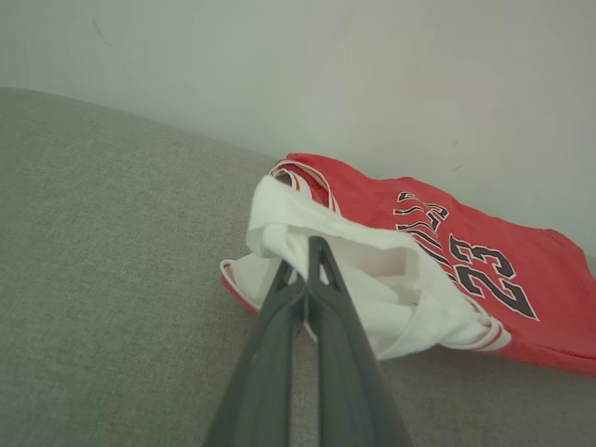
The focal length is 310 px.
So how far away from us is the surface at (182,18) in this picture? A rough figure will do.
Roughly 37 centimeters

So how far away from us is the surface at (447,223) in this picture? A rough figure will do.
Roughly 34 centimeters

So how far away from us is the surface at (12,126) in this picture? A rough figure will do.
Roughly 25 centimeters

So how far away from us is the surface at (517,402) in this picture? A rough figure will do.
Roughly 19 centimeters

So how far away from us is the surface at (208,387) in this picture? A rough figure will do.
Roughly 15 centimeters

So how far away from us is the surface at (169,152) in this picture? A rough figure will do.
Roughly 28 centimeters

